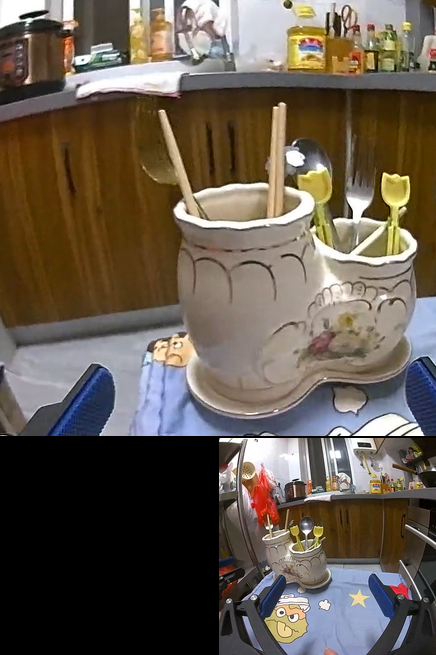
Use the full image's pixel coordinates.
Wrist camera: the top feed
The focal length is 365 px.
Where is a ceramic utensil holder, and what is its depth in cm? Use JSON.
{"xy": [294, 300], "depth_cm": 20.6}
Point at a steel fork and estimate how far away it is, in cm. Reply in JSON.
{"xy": [359, 193], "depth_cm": 29.2}
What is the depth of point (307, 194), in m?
0.228
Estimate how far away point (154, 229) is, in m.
1.036
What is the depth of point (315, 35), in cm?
124.1
